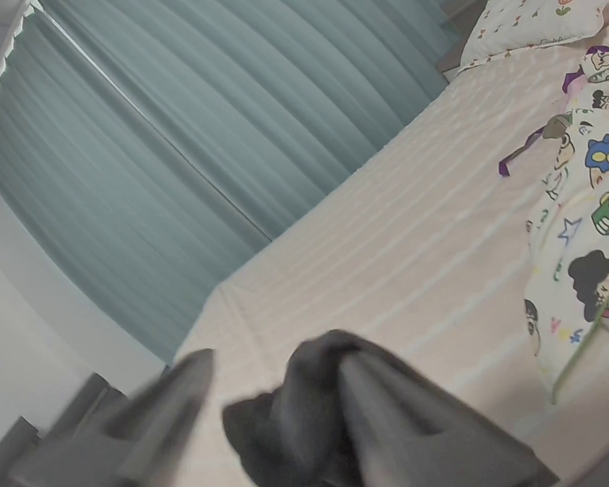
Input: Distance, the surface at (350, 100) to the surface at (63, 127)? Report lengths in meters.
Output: 1.9 meters
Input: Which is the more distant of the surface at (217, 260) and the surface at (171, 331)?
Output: The surface at (171, 331), I'd say.
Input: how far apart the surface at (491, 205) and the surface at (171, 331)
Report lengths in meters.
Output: I'd say 2.3 meters.
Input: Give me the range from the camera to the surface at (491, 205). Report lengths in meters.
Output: The camera is 0.4 meters from the surface at (491, 205).
